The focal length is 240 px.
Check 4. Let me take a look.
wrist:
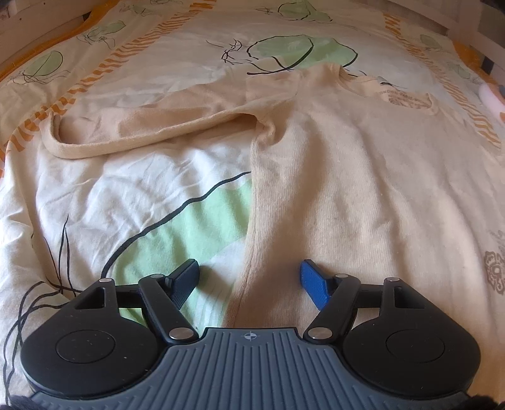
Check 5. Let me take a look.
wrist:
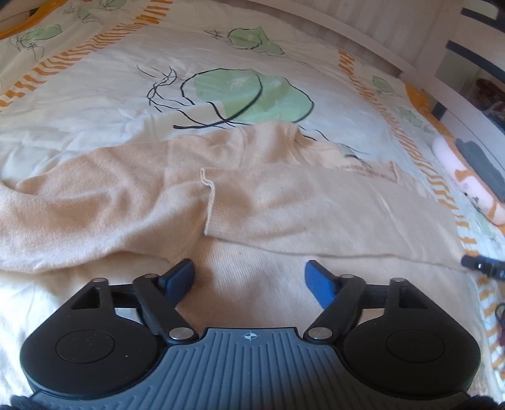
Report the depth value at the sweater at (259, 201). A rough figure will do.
194mm.
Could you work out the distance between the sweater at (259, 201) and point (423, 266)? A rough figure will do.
197mm.
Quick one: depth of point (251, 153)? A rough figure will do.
233mm.
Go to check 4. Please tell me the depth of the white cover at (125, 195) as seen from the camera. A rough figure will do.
178mm.
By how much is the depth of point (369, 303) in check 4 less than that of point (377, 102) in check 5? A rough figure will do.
609mm.
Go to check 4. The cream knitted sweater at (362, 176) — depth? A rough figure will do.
183mm.
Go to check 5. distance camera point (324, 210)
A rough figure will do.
207mm.
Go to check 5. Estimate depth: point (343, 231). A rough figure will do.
198mm.
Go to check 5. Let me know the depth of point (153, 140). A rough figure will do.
219mm.
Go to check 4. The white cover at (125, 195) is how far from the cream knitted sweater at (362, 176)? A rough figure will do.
201mm.
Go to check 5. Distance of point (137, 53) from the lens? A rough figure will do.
390mm.
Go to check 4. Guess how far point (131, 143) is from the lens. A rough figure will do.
207mm.
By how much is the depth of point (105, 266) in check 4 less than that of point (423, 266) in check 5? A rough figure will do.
58mm.
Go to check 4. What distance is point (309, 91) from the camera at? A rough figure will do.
267mm.
